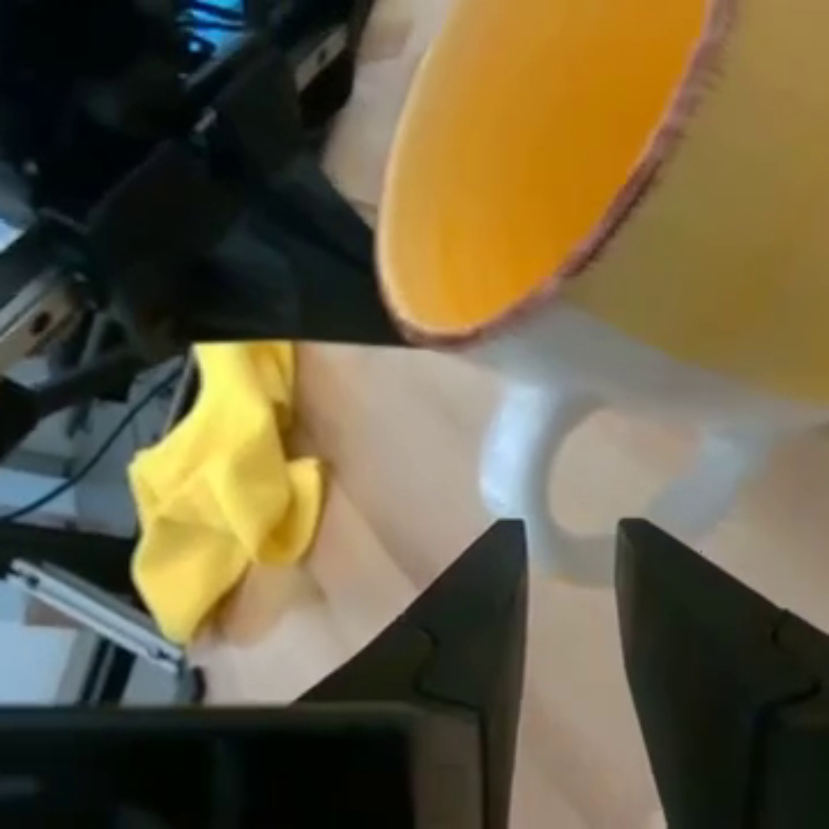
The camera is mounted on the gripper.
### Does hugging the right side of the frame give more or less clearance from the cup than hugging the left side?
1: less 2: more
1

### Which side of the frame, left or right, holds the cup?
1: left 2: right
2

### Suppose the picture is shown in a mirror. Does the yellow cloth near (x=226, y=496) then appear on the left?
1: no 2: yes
1

